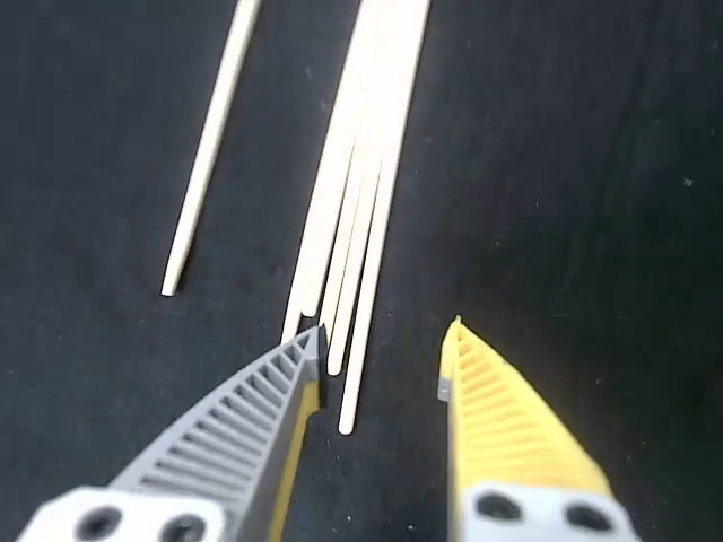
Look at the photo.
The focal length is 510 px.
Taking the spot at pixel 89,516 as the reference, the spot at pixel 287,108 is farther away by 14.3 cm.
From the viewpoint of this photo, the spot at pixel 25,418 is 23.1 cm away.
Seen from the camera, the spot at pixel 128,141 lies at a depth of 22.8 cm.
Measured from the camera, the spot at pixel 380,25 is 20.9 cm away.
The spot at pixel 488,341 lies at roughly 19.5 cm from the camera.
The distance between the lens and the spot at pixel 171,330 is 21.9 cm.
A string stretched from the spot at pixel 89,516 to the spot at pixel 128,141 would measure 19.0 cm.
